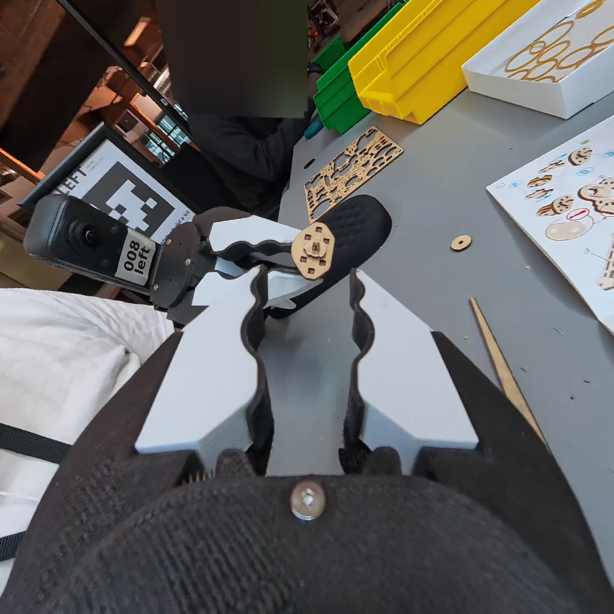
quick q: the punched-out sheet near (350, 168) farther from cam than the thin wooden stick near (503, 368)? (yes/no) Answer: Yes.
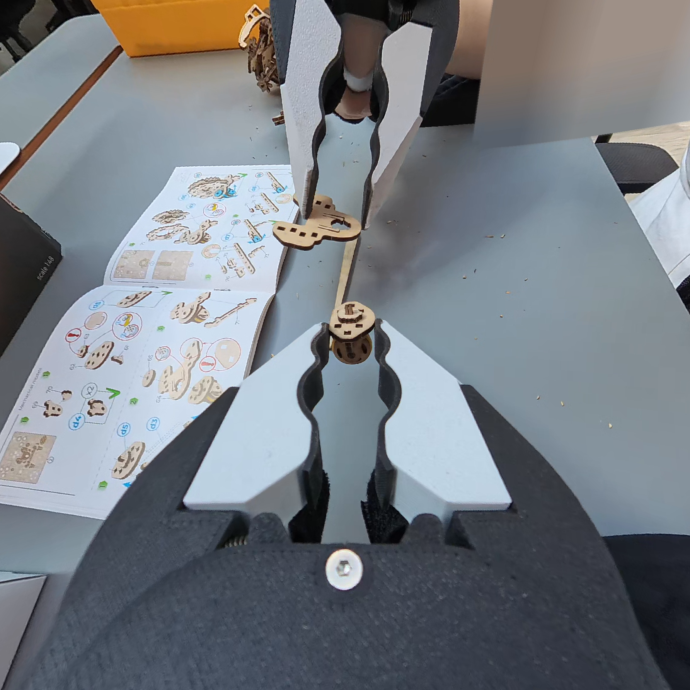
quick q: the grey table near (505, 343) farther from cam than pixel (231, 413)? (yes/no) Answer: Yes.
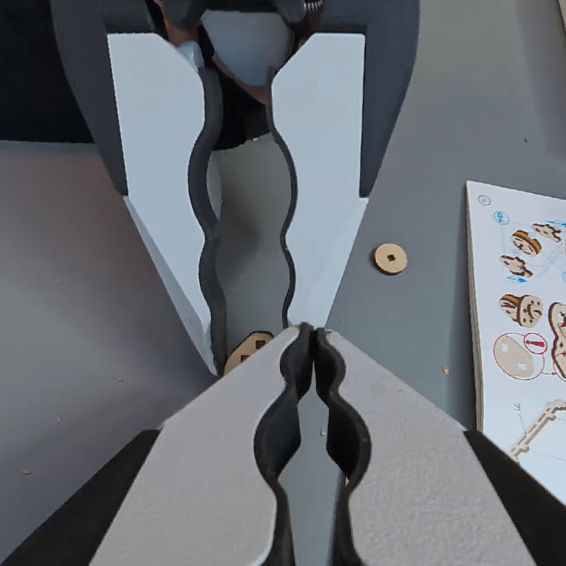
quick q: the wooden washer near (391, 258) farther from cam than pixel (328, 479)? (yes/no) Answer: Yes.
